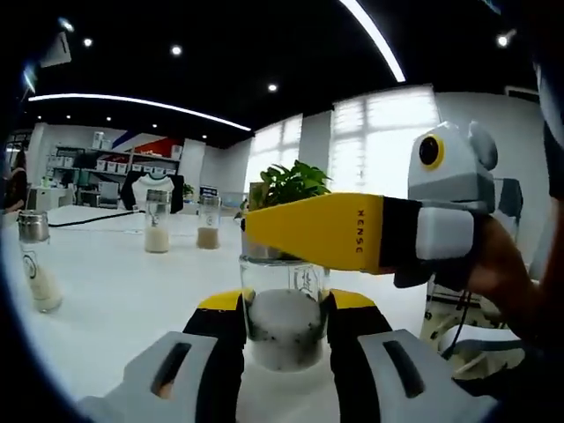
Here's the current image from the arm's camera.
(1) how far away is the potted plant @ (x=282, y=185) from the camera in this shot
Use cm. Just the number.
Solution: 92.1
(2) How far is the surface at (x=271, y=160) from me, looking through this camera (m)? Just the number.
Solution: 3.773
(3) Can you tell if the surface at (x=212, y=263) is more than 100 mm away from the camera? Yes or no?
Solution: Yes
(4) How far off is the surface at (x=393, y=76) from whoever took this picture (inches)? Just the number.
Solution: 62.5
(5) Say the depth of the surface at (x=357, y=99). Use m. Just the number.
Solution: 2.381
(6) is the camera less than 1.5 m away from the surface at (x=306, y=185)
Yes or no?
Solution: Yes
